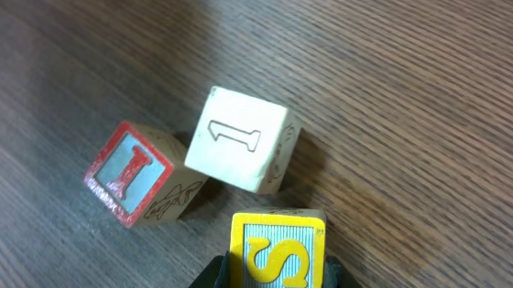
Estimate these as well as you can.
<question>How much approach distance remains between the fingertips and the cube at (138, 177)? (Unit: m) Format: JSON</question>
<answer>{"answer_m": 0.023}</answer>
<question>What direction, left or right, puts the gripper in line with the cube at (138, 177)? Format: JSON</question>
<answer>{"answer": "left"}</answer>
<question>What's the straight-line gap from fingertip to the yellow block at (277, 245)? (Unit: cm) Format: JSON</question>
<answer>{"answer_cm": 1.0}</answer>
